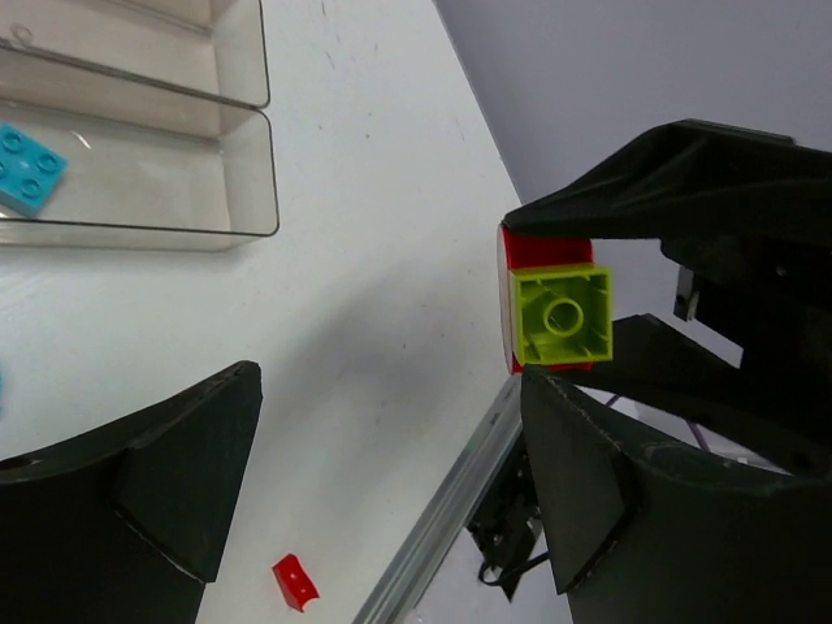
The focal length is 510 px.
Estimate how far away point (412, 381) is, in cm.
46.5
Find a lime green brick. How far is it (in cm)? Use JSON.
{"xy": [562, 302], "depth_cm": 17.4}
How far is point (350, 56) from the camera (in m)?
0.45
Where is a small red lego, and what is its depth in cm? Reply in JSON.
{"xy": [299, 590], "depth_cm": 34.9}
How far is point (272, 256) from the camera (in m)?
0.37
